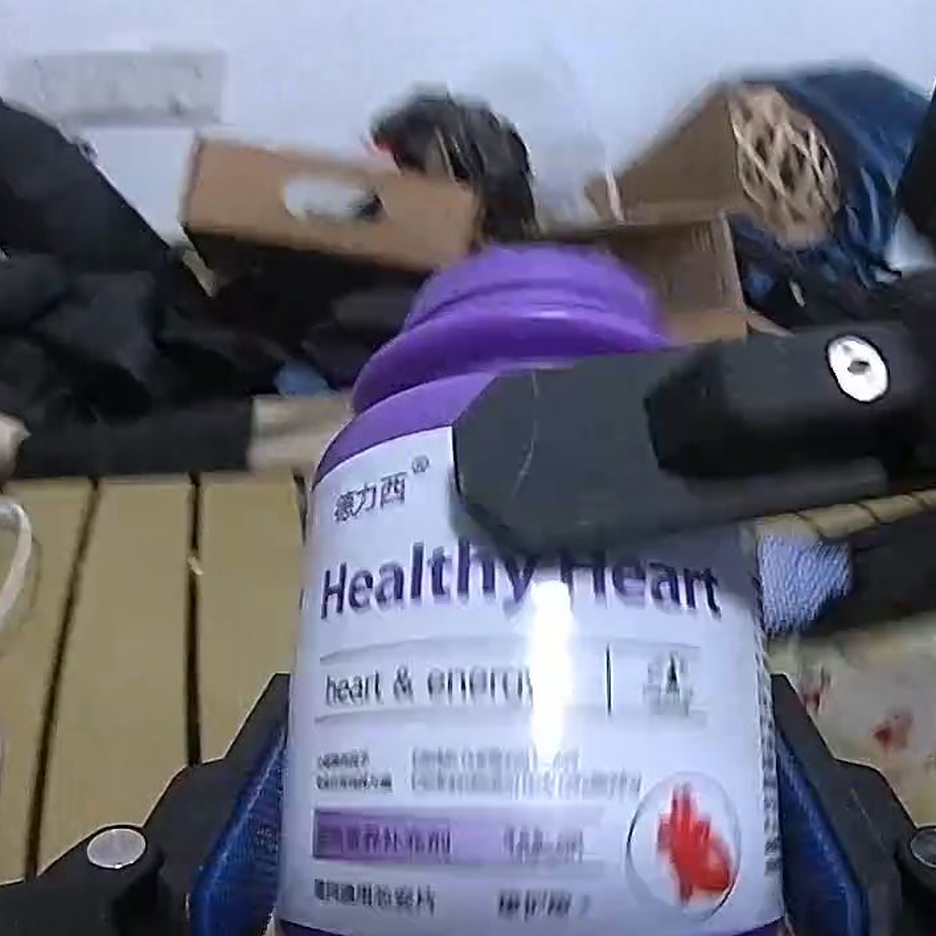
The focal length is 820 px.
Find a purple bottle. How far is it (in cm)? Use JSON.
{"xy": [528, 784], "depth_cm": 7.5}
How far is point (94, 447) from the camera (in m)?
0.438
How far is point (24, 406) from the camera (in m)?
0.477
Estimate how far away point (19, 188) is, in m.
0.568
